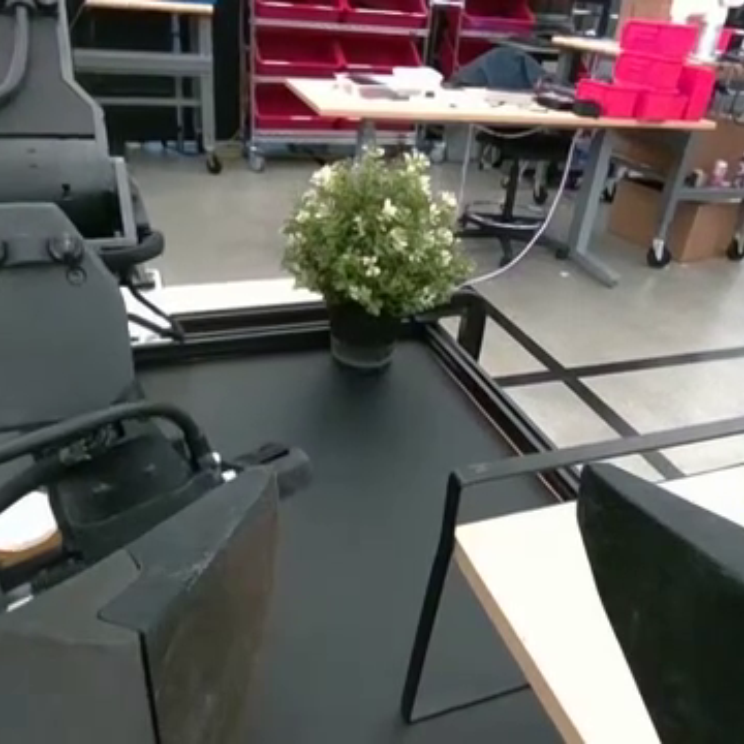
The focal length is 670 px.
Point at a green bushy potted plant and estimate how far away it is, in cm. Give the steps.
Location: (375, 257)
Edges: (333, 166), (414, 312)
Apparent span = sqrt((414 - 333)^2 + (312 - 166)^2) = 167 px
Real span ≈ 15.5 cm
Distance from the camera = focal length * real span / apparent span = 670 * 15.5 / 167 = 62.2 cm
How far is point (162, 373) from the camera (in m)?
0.67
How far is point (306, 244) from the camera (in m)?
0.62
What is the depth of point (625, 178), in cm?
368.2
